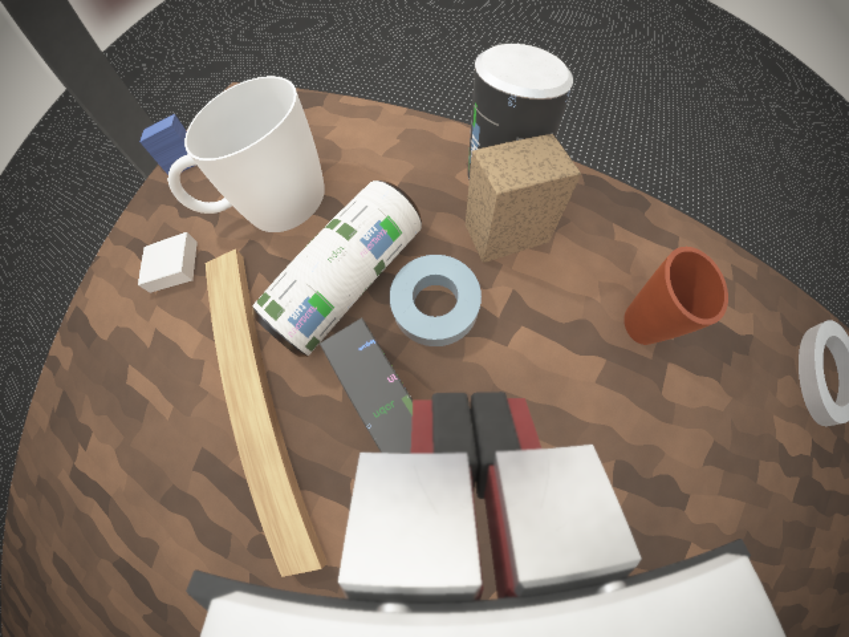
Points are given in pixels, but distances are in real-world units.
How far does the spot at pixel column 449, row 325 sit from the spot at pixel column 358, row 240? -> 0.083 m
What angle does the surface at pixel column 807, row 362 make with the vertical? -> 0°
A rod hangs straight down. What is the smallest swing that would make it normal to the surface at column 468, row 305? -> 0°
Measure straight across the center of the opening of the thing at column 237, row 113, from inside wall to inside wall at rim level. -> 0.088 m
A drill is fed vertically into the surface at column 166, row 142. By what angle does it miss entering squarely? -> 90°
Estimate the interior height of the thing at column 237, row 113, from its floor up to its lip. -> 0.104 m
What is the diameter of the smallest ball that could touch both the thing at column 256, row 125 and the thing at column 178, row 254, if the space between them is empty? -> 0.026 m
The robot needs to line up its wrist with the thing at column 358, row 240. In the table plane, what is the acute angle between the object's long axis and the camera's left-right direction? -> 51°
